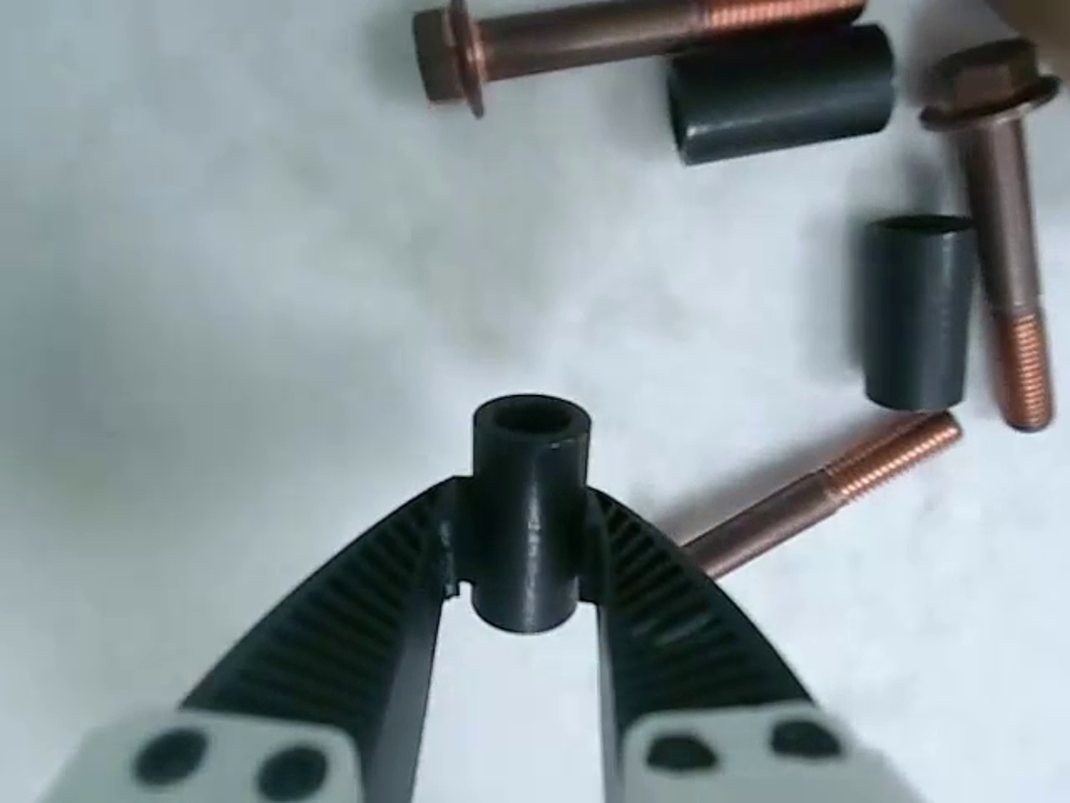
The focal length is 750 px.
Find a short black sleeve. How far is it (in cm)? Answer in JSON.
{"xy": [530, 442], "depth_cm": 11.6}
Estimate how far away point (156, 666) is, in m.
0.185
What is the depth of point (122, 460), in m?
0.164
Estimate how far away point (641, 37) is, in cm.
12.3
